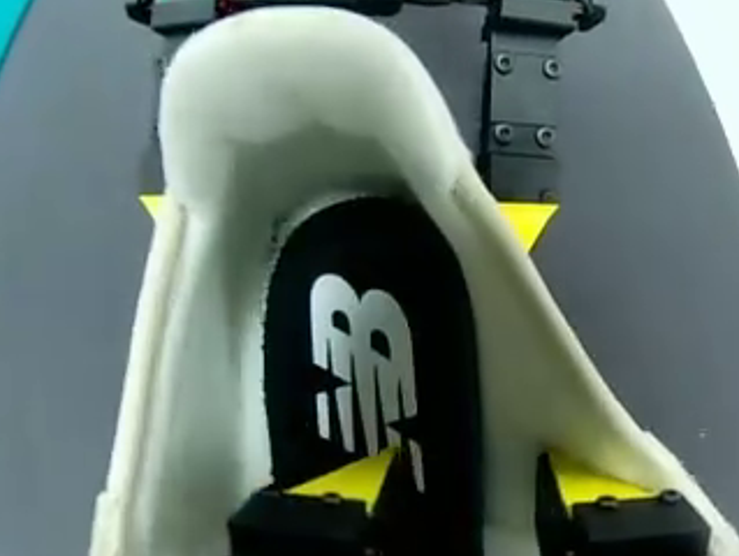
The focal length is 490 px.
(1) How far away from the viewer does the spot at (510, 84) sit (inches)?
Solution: 4.9 inches
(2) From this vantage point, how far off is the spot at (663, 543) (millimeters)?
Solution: 59 millimeters
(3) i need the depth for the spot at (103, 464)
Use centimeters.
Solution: 15.9 centimeters
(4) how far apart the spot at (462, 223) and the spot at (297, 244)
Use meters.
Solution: 0.060 meters
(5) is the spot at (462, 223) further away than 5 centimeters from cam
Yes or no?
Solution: yes
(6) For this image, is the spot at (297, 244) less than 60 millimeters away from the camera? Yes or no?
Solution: no
